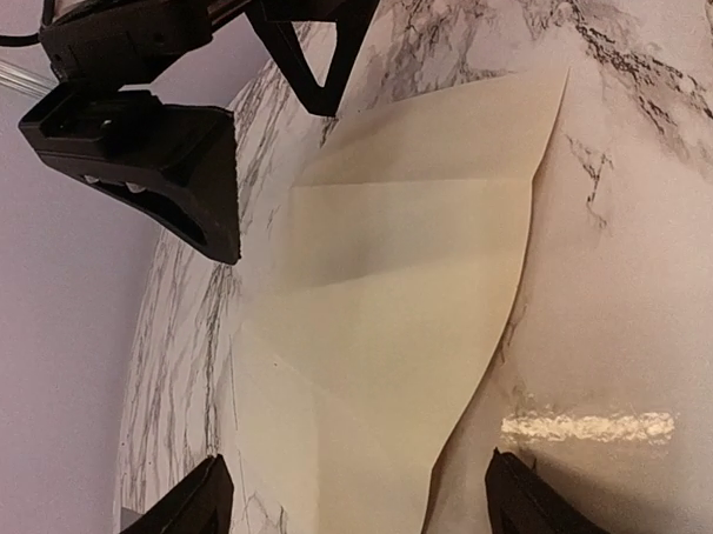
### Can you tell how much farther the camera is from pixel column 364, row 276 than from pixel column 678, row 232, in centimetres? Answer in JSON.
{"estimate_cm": 8.9}

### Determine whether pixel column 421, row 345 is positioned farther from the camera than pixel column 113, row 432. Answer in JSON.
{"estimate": false}

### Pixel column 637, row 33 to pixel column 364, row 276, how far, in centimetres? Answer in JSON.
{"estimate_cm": 14.1}

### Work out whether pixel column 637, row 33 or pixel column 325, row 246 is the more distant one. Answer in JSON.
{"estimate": "pixel column 325, row 246"}

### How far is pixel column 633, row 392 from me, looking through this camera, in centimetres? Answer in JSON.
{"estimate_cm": 7.5}

